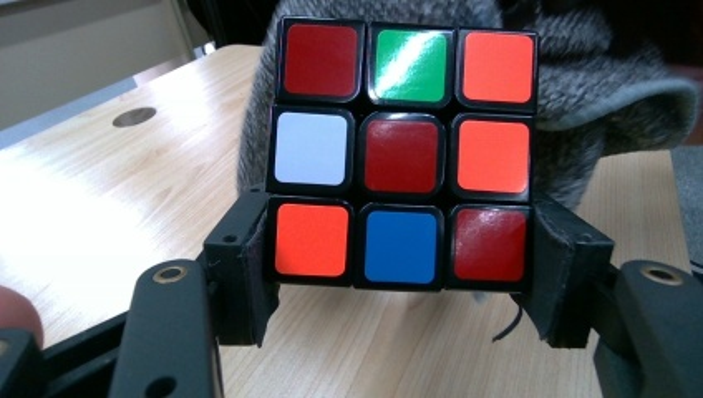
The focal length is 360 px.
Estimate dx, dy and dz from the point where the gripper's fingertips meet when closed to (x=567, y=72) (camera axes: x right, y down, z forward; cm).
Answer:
(6.5, -5.1, 1.0)

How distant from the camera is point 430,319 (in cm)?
18.8

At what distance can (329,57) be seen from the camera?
0.083 metres

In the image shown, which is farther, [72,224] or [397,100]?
[72,224]

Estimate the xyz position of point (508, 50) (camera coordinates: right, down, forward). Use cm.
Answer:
(3.7, -3.5, 8.3)

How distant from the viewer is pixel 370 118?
0.083m

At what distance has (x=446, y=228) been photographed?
0.081 m

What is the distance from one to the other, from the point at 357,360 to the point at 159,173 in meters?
0.251

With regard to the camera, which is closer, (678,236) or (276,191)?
(276,191)

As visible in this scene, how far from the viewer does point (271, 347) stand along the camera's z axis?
7.25 inches

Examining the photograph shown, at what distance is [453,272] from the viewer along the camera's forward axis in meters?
0.081

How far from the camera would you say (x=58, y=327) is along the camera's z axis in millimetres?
206

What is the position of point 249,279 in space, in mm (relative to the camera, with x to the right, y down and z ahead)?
(-21, 17, 74)

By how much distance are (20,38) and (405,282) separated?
1680 mm

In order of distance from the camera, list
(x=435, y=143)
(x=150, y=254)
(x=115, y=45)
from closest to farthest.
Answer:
(x=435, y=143), (x=150, y=254), (x=115, y=45)

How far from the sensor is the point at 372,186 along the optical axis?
0.083m

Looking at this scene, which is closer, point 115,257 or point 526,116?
point 526,116

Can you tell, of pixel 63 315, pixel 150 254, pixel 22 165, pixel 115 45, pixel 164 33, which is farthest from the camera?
pixel 164 33

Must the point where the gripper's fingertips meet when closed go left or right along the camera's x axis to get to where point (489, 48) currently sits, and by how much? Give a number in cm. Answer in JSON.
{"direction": "right", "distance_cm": 2.3}

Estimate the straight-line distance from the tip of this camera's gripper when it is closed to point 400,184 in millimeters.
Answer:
33

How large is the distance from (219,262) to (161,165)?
0.305 m

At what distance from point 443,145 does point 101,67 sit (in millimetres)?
1765

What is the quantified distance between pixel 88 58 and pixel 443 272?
1757mm

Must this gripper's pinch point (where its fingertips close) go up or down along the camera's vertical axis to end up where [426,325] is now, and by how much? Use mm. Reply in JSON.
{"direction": "down", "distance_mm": 58}

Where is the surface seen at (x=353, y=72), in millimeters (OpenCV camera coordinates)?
(1, -29, 83)

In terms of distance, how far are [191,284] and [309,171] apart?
0.034 meters

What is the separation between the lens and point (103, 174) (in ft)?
1.083
